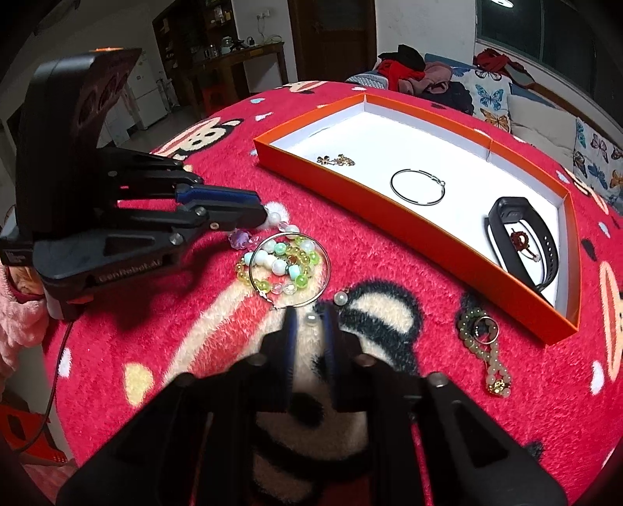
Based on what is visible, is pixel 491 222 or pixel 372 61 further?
pixel 372 61

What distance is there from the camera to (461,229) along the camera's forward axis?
154 millimetres

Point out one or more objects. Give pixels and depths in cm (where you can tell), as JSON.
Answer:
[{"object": "black band", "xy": [521, 241]}, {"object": "silver hoop", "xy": [418, 187]}, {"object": "ring", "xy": [493, 331]}, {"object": "small pearl", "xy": [311, 318], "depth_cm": 12.7}, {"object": "orange tray", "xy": [397, 224], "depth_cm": 14.4}]

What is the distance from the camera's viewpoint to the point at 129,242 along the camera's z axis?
0.087 m

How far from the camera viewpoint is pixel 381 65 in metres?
1.039

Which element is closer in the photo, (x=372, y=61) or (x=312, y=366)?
(x=312, y=366)

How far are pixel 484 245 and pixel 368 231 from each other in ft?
0.298

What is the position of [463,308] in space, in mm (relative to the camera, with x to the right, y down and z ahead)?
(92, 33, 121)

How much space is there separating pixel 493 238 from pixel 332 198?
0.436 ft

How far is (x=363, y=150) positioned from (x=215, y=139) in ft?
0.705

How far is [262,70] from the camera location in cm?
210.0

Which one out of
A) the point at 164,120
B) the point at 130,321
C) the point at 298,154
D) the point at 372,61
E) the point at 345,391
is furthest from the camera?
the point at 164,120

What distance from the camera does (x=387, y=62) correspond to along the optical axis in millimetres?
1011

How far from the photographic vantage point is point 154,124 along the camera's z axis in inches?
119.34

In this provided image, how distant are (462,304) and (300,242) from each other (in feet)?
0.368

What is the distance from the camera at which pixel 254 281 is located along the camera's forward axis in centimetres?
14.5

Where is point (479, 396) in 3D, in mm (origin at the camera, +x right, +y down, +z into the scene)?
(91, 77, 88)

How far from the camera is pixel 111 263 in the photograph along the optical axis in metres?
0.074
